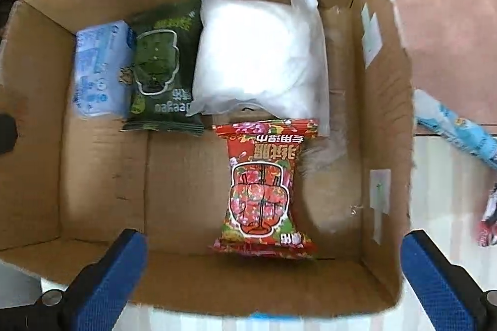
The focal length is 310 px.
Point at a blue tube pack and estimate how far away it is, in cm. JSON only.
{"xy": [468, 139], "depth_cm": 24.3}
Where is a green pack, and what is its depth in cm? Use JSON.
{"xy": [163, 66], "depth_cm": 24.8}
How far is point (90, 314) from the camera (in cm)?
6.2
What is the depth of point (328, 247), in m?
0.26
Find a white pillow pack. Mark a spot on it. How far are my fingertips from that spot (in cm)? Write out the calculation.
Where the fingertips would meet: pixel (274, 228), depth ≈ 12.9 cm
White pillow pack: pixel (259, 55), depth ≈ 22.0 cm
Ahead = object depth - fingertip depth = 22.0 - 12.9 = 9.1 cm
Right of the fingertips ≈ -1.0 cm
Down from the fingertips ≈ -10.2 cm
Distance = √(ahead² + right² + down²) = √(9.1² + (-1.0)² + (-10.2)²) = 13.7 cm
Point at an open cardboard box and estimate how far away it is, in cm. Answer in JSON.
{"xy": [27, 126], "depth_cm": 24.0}
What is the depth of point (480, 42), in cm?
27.0
